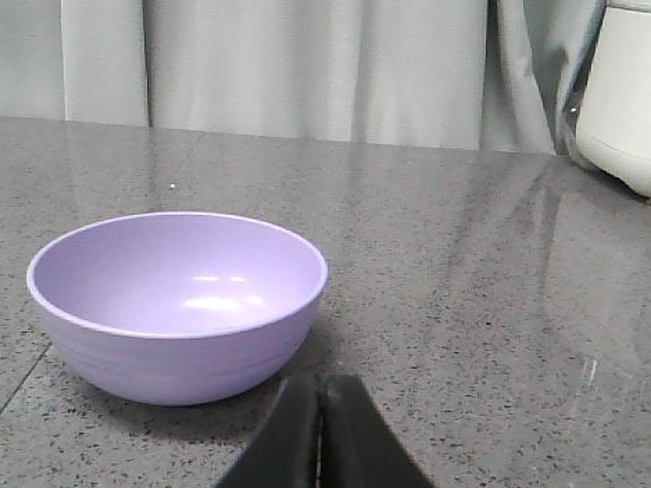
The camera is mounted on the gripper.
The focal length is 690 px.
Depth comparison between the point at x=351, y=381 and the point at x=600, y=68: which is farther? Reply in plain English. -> Of the pair the point at x=351, y=381 and the point at x=600, y=68, the one farther out is the point at x=600, y=68.
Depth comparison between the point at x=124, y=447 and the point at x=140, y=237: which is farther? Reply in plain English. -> Of the pair the point at x=124, y=447 and the point at x=140, y=237, the one farther out is the point at x=140, y=237.
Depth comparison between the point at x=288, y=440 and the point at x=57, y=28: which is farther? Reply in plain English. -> Of the pair the point at x=288, y=440 and the point at x=57, y=28, the one farther out is the point at x=57, y=28.
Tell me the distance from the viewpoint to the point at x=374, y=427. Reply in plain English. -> From the viewpoint of this photo, the point at x=374, y=427 is 0.097 m away.
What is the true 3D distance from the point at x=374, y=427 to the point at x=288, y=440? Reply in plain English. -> The point at x=374, y=427 and the point at x=288, y=440 are 0.013 m apart.
